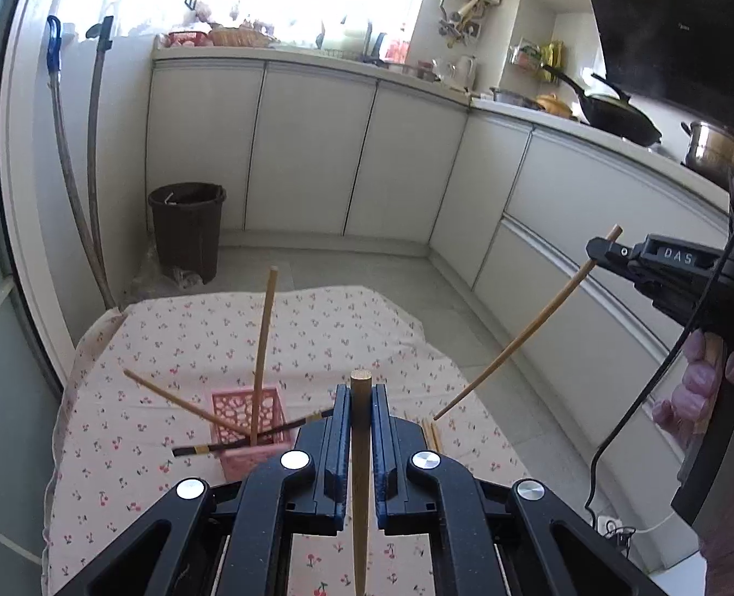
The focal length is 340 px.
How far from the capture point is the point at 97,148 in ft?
1.816

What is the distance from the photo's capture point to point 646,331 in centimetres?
56.6

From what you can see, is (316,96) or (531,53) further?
(531,53)

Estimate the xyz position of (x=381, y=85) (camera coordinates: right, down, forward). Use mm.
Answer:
(53, -769, 1037)

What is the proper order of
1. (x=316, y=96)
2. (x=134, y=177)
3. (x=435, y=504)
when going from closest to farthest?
1. (x=435, y=504)
2. (x=134, y=177)
3. (x=316, y=96)

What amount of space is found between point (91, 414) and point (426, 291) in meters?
1.183

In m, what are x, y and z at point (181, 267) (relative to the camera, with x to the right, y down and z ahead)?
(-0.576, -0.100, 0.929)

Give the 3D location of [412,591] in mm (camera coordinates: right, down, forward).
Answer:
(47, 296, 240)

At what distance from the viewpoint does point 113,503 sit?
9.08 inches

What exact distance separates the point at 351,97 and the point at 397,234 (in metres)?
0.622

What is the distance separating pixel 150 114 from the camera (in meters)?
0.842

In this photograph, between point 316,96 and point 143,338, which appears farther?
point 316,96

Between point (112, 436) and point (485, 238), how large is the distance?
3.886 feet

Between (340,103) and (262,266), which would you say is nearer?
(340,103)

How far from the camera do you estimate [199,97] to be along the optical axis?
877 millimetres

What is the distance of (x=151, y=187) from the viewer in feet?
3.263

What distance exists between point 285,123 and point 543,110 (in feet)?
3.224

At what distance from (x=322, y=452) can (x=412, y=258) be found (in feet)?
4.848

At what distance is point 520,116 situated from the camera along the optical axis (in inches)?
35.26

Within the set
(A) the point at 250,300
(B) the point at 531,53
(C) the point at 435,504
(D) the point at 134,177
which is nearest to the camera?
(C) the point at 435,504

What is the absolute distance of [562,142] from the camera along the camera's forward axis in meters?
0.778

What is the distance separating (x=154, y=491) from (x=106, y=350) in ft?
0.850

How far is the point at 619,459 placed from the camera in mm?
578
